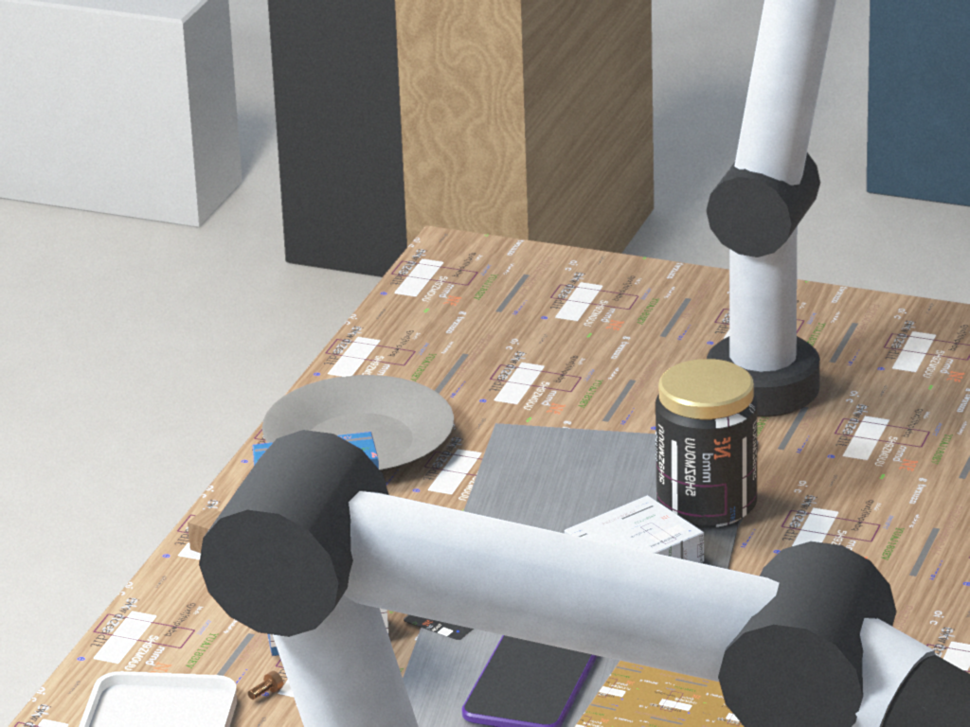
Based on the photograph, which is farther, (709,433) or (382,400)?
(382,400)

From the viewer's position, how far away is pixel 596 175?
15.074ft

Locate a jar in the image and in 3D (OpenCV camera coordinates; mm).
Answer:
(707,442), at (174, 62, 2899)

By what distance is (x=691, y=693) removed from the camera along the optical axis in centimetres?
271.6

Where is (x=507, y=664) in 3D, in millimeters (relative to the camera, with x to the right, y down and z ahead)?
(17, 226, 2770)

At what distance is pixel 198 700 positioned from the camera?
2756 millimetres

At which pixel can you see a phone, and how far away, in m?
(527, 684), 2.746 m

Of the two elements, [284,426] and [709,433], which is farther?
[284,426]

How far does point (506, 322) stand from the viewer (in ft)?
10.688

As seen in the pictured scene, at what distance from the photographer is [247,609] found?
2.205 m

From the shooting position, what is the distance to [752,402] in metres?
2.918

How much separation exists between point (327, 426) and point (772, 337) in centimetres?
38.0

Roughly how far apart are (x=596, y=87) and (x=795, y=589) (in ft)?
7.790

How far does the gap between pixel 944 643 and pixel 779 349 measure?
1.255ft

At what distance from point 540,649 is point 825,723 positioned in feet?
1.970

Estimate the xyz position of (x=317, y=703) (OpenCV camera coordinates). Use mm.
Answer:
(-102, 207, 2243)

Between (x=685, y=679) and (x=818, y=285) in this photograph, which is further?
(x=818, y=285)

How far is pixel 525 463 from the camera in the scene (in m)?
3.040

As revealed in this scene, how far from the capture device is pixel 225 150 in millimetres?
4895
